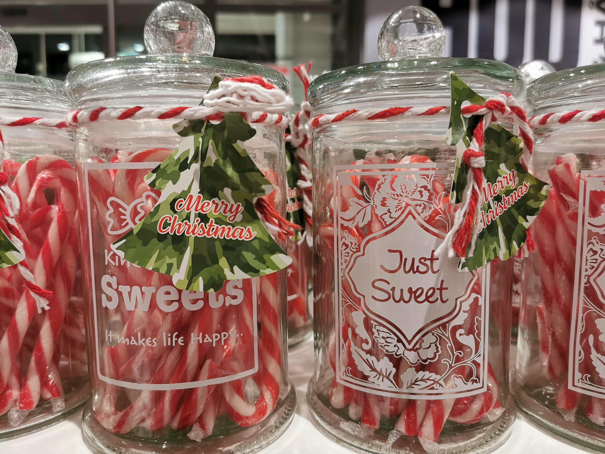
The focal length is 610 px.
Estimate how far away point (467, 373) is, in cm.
28.7
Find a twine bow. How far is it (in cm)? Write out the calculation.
Pixel: (476, 166)
Edges: (451, 257), (509, 93)
Size in pixels = √((509 - 451)² + (257 - 93)²) = 174 px
Physical size ≈ 7.5 cm
Depth = focal length × physical size / size in pixels = 610 × 7.5 / 174 = 26.3 cm
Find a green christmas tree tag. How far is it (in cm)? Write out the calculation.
Pixel: (207, 210)
Edges: (192, 289), (218, 78)
Size in pixels = √((218 - 192)² + (289 - 78)²) = 213 px
Physical size ≈ 9.1 cm
Depth = focal length × physical size / size in pixels = 610 × 9.1 / 213 = 26.1 cm
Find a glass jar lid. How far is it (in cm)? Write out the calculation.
Pixel: (412, 69)
Edges: (314, 80), (515, 68)
Size in pixels = √((515 - 314)² + (80 - 68)²) = 201 px
Physical size ≈ 9.4 cm
Depth = focal length × physical size / size in pixels = 610 × 9.4 / 201 = 28.5 cm
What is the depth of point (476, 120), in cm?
26.8
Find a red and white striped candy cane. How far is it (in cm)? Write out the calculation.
Pixel: (51, 321)
Edges: (29, 410), (76, 215)
Size in pixels = √((76 - 29)² + (410 - 215)²) = 201 px
Physical size ≈ 10.3 cm
Depth = focal length × physical size / size in pixels = 610 × 10.3 / 201 = 31.3 cm
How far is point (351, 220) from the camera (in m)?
0.292
